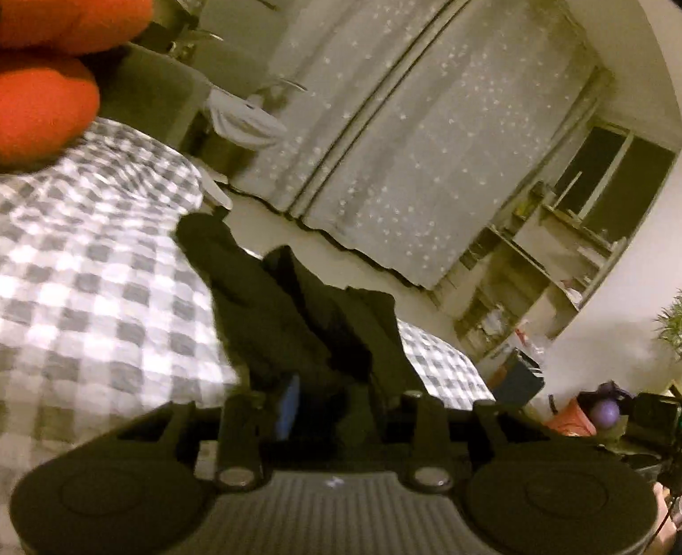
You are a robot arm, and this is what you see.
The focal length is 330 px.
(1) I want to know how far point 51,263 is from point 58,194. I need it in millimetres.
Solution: 106 millimetres
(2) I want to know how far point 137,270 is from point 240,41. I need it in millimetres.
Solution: 1429 millimetres
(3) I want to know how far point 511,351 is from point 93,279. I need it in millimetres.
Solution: 1728 millimetres
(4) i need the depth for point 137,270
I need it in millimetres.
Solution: 183 millimetres
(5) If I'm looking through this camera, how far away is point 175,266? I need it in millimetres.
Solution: 216 millimetres
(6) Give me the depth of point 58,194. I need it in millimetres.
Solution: 193 millimetres
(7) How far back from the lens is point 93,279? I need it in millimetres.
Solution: 152 millimetres
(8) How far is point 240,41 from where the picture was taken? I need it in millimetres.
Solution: 1128 millimetres
